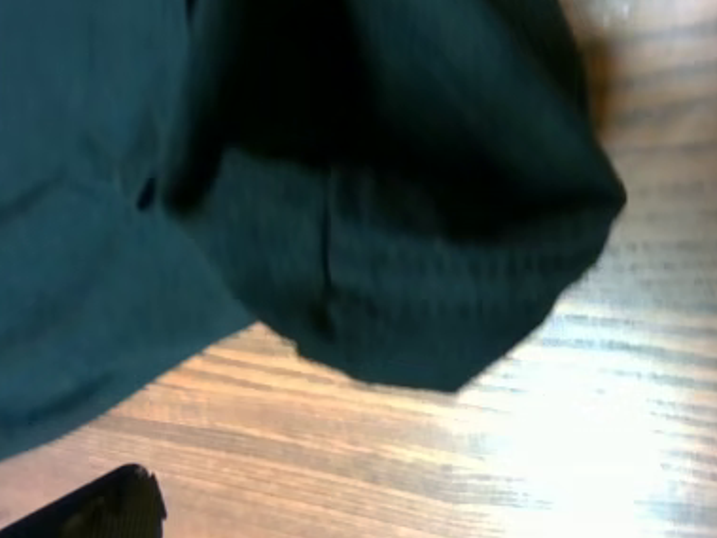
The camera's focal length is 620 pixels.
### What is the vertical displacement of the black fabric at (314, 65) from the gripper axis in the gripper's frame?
up: 5 cm

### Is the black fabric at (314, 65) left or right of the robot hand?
left

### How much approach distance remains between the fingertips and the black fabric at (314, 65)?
12 cm

